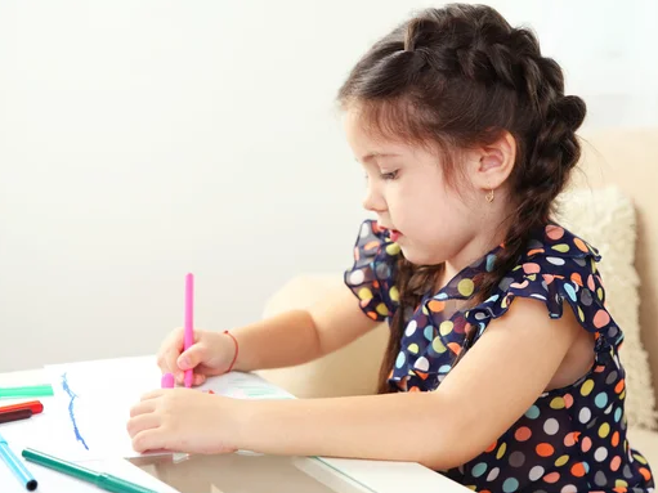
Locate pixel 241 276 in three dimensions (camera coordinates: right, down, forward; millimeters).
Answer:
(-195, 66, 2010)

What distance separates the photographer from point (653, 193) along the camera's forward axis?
124 cm

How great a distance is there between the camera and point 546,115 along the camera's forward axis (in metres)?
0.86

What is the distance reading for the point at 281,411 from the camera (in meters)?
0.68

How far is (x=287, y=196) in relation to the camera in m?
2.04

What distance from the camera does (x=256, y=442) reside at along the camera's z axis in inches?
26.2

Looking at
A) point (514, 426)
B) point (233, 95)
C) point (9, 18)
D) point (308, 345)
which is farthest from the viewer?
point (233, 95)

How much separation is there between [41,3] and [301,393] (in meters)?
0.91

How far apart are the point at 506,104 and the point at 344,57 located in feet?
4.20

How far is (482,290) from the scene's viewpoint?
2.81 ft

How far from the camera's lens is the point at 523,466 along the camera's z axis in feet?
2.80

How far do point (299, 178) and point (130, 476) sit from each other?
148cm

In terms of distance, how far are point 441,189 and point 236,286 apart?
1.21 metres

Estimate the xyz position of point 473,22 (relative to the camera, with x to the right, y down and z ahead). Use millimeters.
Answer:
(136, -212, 858)

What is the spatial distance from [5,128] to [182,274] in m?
0.48

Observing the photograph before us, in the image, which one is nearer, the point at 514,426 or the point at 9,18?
the point at 514,426

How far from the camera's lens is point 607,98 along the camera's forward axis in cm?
166

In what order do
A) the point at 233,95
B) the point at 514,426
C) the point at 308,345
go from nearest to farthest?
the point at 514,426
the point at 308,345
the point at 233,95

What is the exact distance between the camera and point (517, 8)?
1850mm

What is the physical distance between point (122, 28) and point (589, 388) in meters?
1.25

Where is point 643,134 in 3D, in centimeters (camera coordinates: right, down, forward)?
(44, -16, 129)

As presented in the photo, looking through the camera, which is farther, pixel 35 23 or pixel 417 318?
pixel 35 23

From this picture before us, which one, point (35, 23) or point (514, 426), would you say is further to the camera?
point (35, 23)
